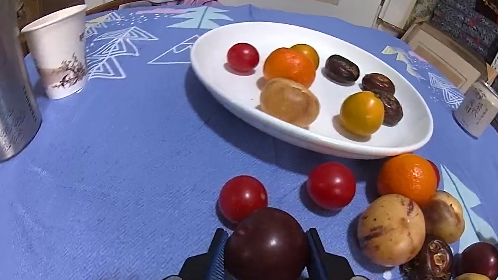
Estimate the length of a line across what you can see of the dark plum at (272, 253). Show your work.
Actual span ≈ 3.5 cm
Edges: (235, 228), (301, 272)
Span in the image = √((301 − 235)² + (272 − 228)²) = 79 px
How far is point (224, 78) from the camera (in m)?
0.22
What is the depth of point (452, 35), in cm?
100.5
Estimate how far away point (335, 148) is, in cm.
15.0
